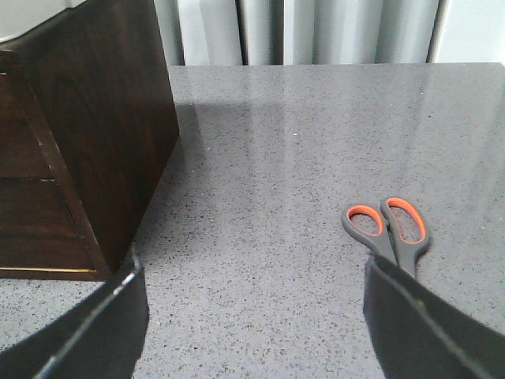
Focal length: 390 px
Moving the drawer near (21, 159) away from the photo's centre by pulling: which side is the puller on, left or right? left
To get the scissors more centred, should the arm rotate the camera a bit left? no
